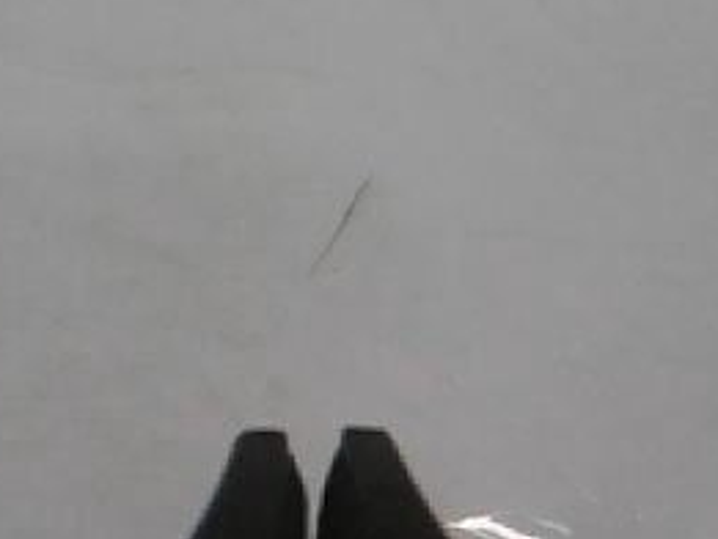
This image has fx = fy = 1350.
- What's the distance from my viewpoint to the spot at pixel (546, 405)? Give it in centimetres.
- about 19.7 centimetres
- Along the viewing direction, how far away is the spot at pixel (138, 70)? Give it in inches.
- about 7.8 inches
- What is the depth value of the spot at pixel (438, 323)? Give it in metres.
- about 0.198 metres
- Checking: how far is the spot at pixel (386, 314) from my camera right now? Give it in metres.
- about 0.198 metres
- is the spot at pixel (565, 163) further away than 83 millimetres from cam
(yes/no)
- yes
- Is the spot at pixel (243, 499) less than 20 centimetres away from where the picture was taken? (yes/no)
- yes
